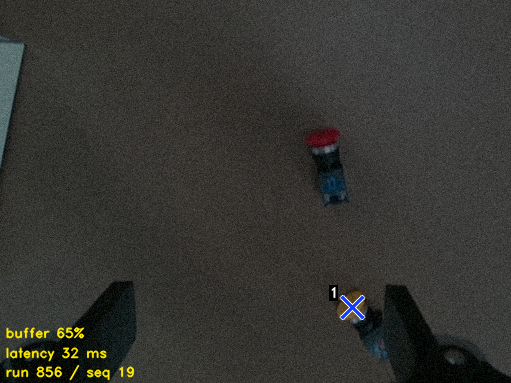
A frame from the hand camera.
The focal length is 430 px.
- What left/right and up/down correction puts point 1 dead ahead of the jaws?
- Slide 8.4 centimetres to the right and 17.1 centimetres down.
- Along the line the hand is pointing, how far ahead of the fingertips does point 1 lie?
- 31.0 centimetres or so.
